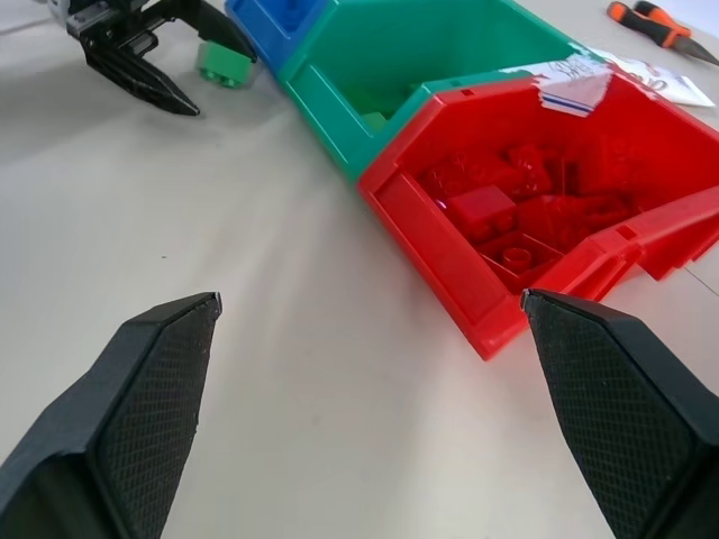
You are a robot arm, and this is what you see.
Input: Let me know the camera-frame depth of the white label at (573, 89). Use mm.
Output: 270
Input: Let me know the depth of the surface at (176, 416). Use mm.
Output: 77
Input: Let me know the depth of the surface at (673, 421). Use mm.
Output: 58
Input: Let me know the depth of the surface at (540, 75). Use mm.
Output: 261
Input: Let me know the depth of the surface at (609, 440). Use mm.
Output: 71
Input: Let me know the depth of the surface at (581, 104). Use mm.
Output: 281
